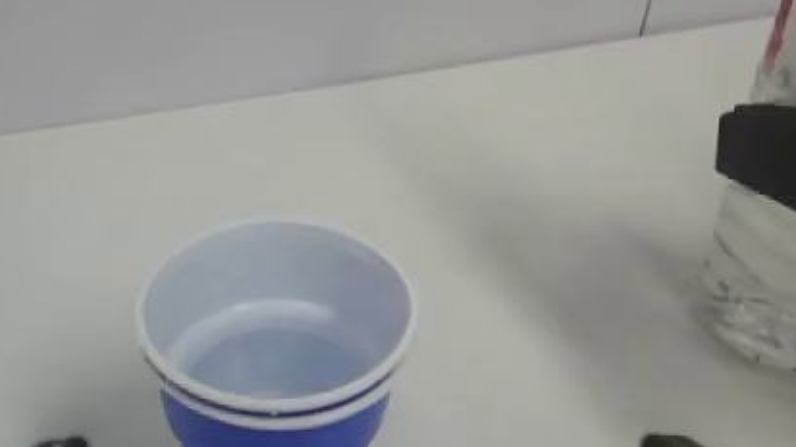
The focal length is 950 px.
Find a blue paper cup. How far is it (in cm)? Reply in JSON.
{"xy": [276, 326], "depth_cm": 27.9}
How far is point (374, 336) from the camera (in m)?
0.262
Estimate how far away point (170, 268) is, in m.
0.255
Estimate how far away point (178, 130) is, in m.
0.469
